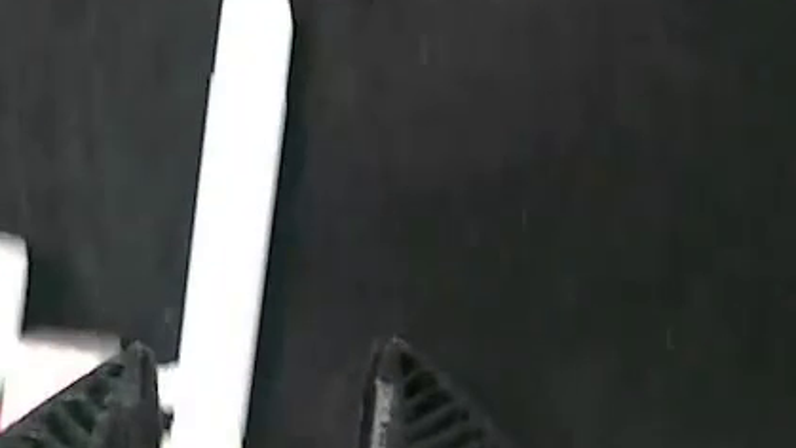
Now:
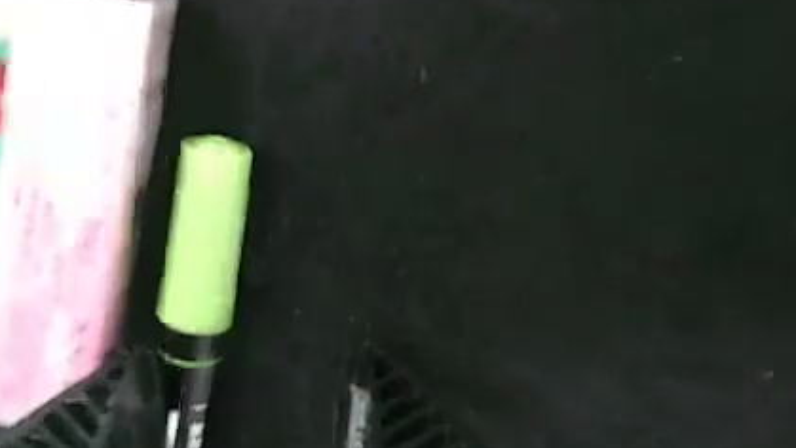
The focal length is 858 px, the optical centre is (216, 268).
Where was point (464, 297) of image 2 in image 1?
out of view
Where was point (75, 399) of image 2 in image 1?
on the gripper
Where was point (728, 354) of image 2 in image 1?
out of view
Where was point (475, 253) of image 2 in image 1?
out of view
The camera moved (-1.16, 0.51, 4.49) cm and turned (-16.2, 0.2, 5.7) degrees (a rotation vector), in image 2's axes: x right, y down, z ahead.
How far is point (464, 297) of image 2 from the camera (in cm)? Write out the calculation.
Same point in image 1: out of view, so can't triangulate
Depth by eye ≈ 12.3 cm
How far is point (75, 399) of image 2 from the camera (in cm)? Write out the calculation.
Same point in image 1: it moves with the camera, so can't triangulate
Depth by eye ≈ 11.6 cm
